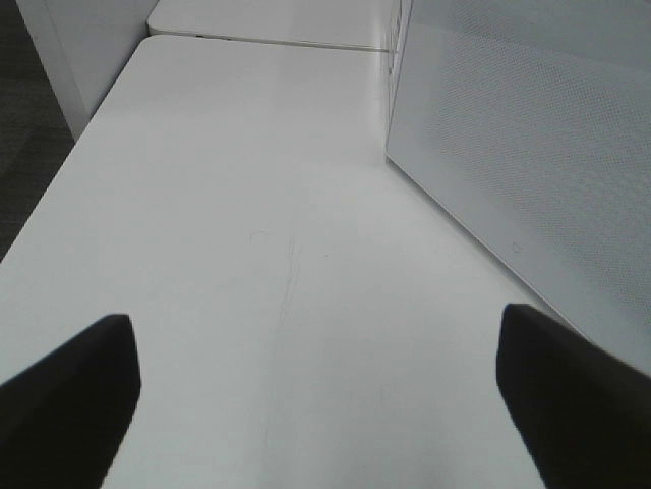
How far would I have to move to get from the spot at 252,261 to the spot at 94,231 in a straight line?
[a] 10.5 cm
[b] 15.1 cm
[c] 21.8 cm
b
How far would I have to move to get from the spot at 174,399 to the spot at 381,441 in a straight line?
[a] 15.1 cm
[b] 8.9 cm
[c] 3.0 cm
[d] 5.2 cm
a
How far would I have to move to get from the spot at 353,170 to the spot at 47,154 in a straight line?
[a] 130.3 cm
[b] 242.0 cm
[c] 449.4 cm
a
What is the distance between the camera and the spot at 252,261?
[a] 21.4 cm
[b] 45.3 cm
b
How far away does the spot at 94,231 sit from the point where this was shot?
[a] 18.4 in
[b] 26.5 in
a
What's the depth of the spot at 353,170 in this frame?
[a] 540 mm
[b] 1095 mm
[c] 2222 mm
a
